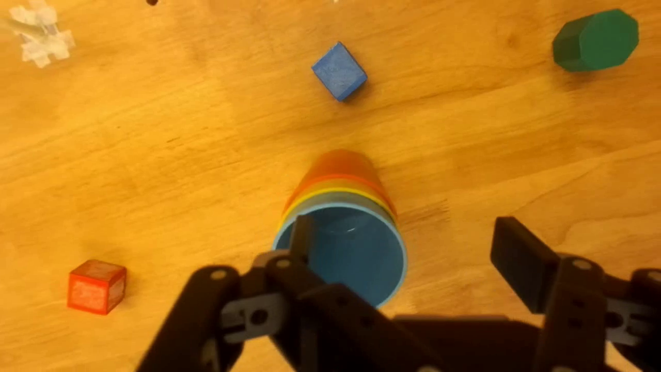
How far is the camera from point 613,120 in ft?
1.004

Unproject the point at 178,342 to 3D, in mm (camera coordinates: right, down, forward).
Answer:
(-34, 35, 85)

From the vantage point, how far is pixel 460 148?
318 mm

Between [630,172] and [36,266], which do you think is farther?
[36,266]

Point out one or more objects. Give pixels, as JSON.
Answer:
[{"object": "blue cup", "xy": [357, 253]}]

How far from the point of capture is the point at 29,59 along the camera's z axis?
0.316m

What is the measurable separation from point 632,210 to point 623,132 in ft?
0.228

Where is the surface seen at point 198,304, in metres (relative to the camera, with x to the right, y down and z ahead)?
(-0.034, 0.030, 0.098)

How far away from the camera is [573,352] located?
74 mm

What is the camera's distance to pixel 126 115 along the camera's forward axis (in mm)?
325

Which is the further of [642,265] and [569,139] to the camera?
[642,265]

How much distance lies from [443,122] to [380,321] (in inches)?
10.05

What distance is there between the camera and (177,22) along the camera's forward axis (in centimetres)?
30.3

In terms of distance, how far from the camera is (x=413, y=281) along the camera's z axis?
35.3 centimetres

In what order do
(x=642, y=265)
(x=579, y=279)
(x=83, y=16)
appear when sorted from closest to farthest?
(x=579, y=279)
(x=83, y=16)
(x=642, y=265)

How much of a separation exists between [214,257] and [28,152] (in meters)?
0.187

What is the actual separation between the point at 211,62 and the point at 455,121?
0.676 feet

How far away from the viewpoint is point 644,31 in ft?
0.943
